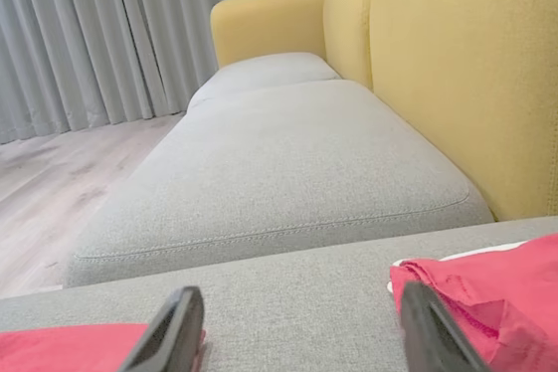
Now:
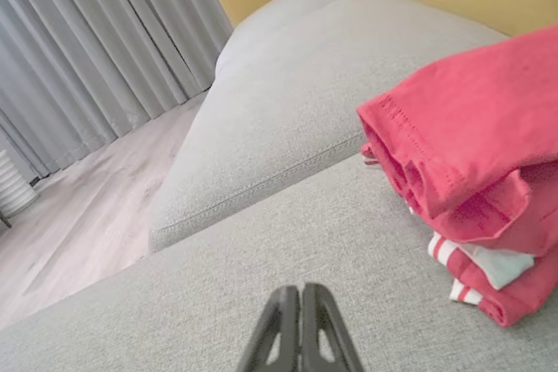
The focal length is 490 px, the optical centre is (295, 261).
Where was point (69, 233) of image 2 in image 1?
out of view
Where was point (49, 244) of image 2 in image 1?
out of view
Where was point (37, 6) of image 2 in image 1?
out of view
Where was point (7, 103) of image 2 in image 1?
out of view
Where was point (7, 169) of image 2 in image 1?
out of view
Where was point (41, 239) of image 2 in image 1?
out of view
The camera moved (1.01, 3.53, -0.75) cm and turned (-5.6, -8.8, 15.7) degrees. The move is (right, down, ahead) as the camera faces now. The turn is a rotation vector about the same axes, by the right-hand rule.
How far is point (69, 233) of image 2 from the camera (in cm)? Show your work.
Match in image 1: out of view, so can't triangulate
Depth ≈ 218.8 cm
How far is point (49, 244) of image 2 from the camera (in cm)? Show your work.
Match in image 1: out of view, so can't triangulate
Depth ≈ 221.4 cm
